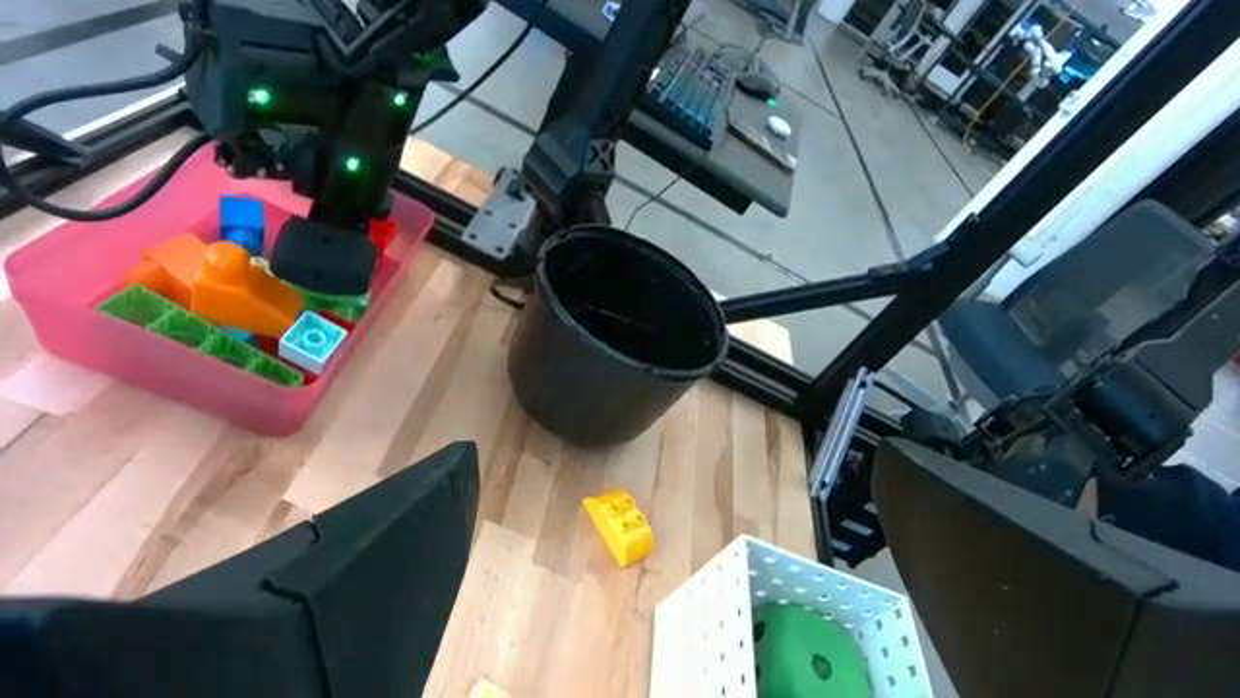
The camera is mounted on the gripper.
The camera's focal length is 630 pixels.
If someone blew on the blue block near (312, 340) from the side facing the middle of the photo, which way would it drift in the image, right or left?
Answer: left
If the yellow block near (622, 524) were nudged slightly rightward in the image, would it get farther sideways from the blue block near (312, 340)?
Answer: yes
